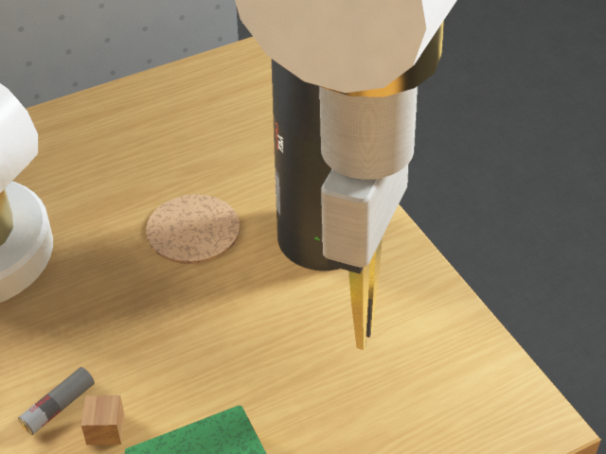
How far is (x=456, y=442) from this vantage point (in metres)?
0.840

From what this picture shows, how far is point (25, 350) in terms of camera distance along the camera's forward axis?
907mm

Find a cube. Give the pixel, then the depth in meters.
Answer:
(102, 420), 0.824 meters

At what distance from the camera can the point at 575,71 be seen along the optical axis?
2537mm

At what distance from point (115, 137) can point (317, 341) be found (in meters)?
0.339

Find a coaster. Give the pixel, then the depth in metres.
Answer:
[192, 229], 1.001 metres

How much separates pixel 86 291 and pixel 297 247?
0.193 m

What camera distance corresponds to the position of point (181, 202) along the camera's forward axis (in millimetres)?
1026

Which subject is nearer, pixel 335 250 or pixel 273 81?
pixel 335 250

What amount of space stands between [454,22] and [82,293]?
6.277 feet

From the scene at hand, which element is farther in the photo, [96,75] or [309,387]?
[96,75]

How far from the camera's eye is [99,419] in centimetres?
82.5

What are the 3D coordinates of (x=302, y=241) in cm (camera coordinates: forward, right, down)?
(94.8, 0.0, 1.3)

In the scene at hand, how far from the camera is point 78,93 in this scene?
115.2cm

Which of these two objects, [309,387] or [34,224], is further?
[34,224]

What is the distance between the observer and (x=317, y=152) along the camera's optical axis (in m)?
0.866

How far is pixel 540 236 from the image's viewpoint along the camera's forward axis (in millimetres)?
2156

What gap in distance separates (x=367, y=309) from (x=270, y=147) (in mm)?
342

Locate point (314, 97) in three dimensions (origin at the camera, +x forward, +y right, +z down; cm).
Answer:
(82.6, 0.9, -10.0)
